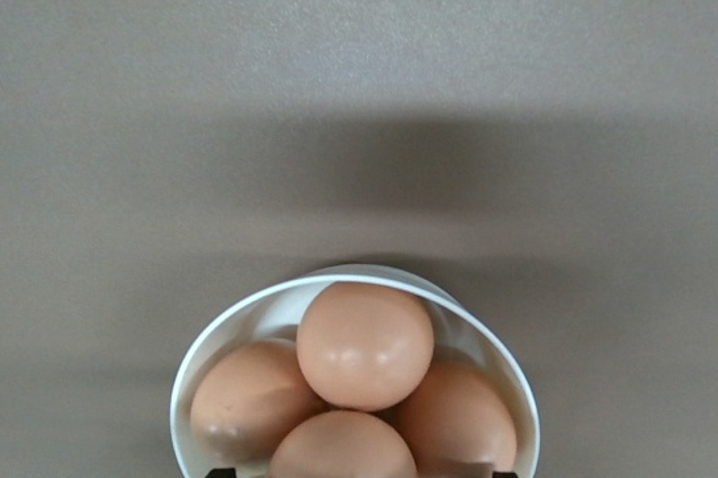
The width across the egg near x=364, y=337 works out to 41 mm.
